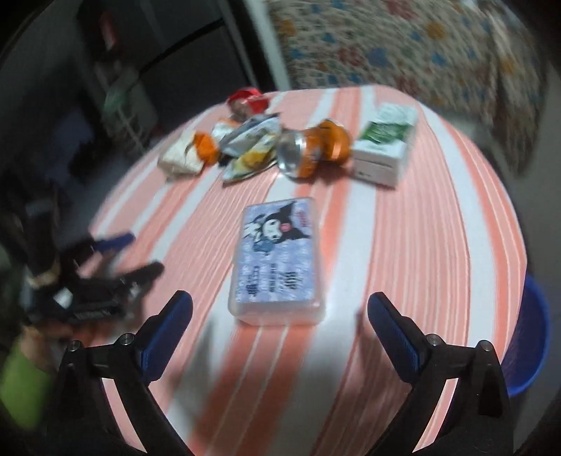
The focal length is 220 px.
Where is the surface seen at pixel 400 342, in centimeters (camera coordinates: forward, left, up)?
(6.9, -5.0, -4.5)

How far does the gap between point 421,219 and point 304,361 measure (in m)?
0.14

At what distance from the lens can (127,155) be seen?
1859 mm

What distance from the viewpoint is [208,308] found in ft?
0.51

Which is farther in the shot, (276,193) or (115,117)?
(115,117)

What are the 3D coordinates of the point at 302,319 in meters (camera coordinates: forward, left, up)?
(0.125, -0.015, -0.054)

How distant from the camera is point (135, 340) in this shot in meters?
0.06

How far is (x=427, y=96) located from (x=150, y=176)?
1.04 m

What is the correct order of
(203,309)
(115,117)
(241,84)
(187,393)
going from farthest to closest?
(115,117), (241,84), (203,309), (187,393)

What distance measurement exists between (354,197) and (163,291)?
0.651 feet

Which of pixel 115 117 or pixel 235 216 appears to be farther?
pixel 115 117

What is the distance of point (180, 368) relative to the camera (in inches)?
5.06

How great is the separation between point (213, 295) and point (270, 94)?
1.510ft

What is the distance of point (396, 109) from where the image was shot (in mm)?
199

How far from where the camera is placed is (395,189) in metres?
0.18

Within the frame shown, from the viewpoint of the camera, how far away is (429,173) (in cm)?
17.7

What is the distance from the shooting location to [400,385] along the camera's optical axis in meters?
0.09

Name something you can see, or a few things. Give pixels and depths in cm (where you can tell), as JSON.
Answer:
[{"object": "cartoon label", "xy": [277, 260], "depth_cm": 13.2}, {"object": "blue bin", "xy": [529, 337]}]
